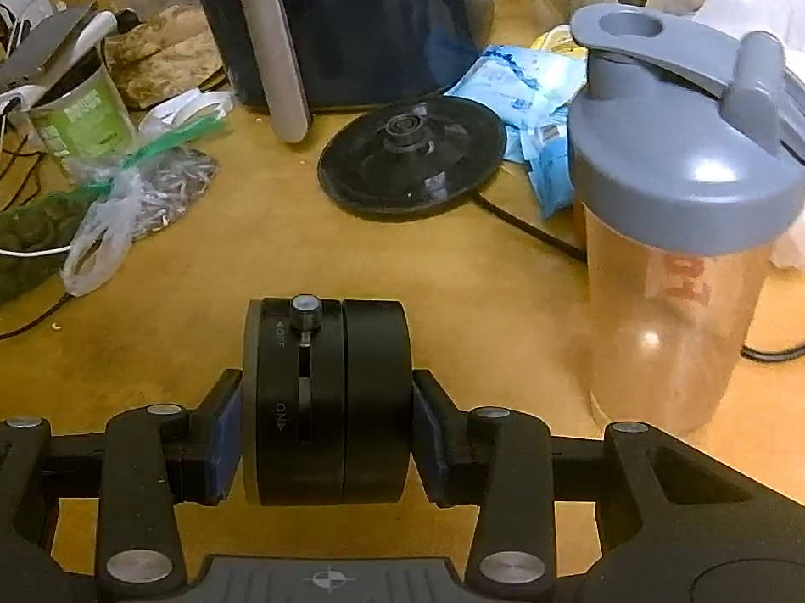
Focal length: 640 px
What distance is the black disc at (411, 159) from the camera at? I need it in centimeters.

46.4

How wide should I open the fingers to get around the black disc at (411, 159)? I need it in centimeters.

14.4

